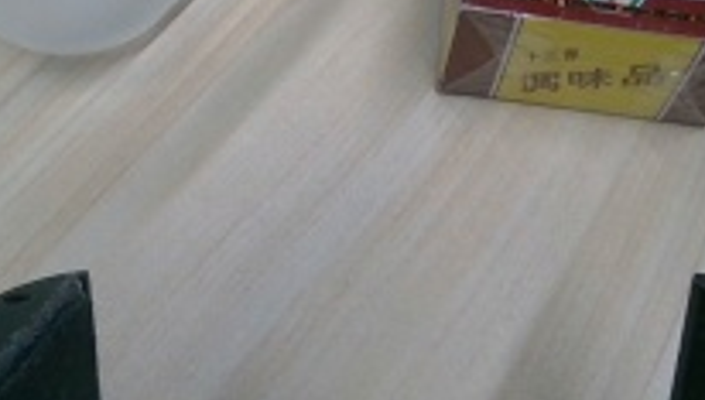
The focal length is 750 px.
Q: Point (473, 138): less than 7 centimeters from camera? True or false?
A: False.
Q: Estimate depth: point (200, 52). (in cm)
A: Around 16.7 centimeters.
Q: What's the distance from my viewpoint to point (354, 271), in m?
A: Around 0.141 meters.
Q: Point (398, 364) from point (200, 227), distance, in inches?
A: Around 1.8 inches.
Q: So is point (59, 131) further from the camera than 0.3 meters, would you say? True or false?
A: False.
